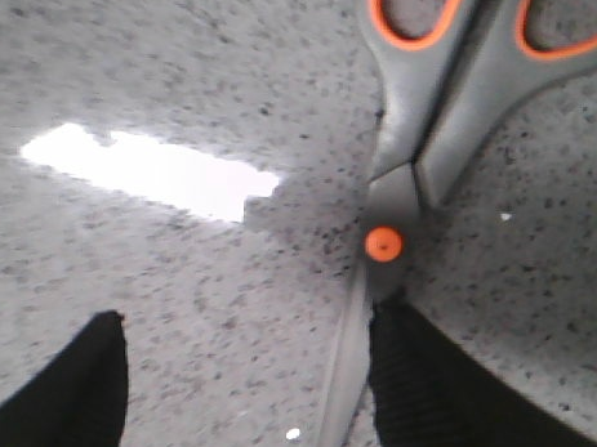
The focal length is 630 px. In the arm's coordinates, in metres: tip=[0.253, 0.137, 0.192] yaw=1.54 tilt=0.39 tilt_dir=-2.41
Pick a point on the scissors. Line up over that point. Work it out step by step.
Scissors: at (441, 106)
Spot straight below the gripper: (324, 264)
Gap right in the image ~ 0.035 m
Gap up in the image ~ 0.046 m
Image right, in the arm's axes = (cos(yaw), sin(yaw)) = (cos(1.54), sin(1.54)) = (0.031, 1.000)
Image up, in the arm's axes = (-sin(yaw), cos(yaw)) = (-1.000, 0.031)
Move = gap right * image right + gap up * image up = 0.035 * (0.031, 1.000) + 0.046 * (-1.000, 0.031) = (-0.045, 0.036) m
Target = tip + move = (0.253, 0.137) + (-0.045, 0.036) = (0.208, 0.173) m
Distance to move = sqrt((-0.045)**2 + 0.036**2) = 0.058 m
Lined up before moving (within 0.02 m)? 0.058 >= 0.02, so no
